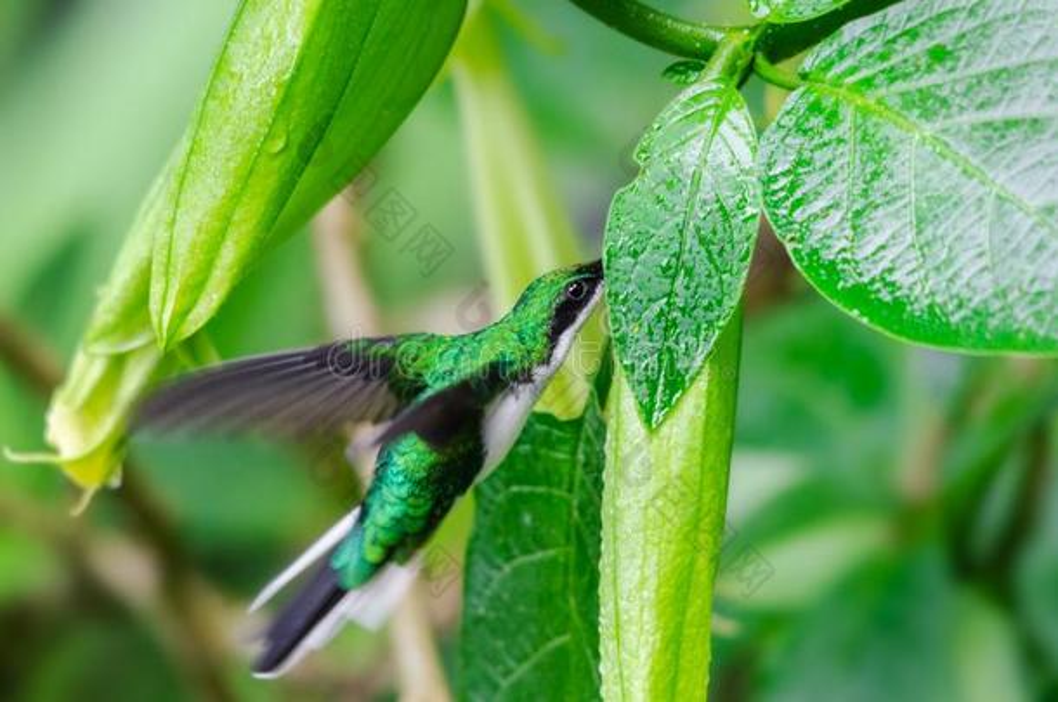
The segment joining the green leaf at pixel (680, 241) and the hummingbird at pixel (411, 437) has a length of 6.9 centimetres.
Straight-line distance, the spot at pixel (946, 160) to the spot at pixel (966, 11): 2.8 centimetres.
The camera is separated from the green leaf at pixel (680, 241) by 43.1 centimetres.
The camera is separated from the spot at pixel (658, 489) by 43.8 centimetres.
